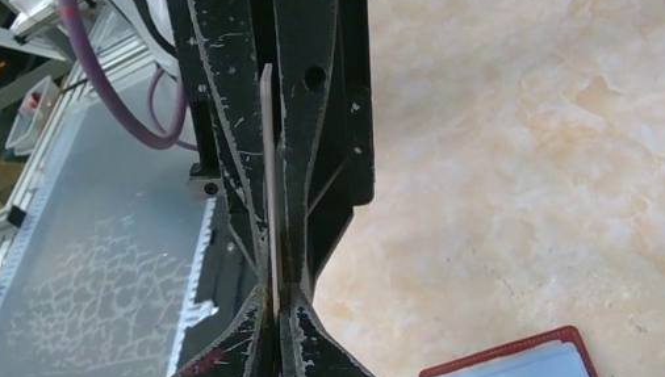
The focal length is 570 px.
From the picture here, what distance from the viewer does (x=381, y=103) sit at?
57.6cm

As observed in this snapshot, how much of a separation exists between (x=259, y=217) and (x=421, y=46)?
46.3 cm

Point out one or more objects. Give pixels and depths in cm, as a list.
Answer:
- card holder (577, 339): 34.6 cm

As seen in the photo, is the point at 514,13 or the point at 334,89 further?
the point at 514,13

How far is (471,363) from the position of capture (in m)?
0.368

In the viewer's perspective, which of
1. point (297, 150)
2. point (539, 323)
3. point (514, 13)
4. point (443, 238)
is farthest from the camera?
point (514, 13)

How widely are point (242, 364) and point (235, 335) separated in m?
0.013

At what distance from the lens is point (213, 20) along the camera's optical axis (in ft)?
0.616

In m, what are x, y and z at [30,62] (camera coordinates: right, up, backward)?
(-1.793, 0.749, -3.284)

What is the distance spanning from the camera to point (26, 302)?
0.683 metres

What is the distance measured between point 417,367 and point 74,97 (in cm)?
87.6

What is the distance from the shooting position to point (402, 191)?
1.615 feet

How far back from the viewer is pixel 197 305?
526 millimetres

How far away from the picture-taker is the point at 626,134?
41.7 cm

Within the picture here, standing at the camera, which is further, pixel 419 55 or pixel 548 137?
pixel 419 55

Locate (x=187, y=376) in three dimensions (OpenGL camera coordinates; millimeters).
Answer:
(-22, -29, -84)

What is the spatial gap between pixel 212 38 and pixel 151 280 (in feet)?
1.474

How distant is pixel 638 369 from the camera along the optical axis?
324mm
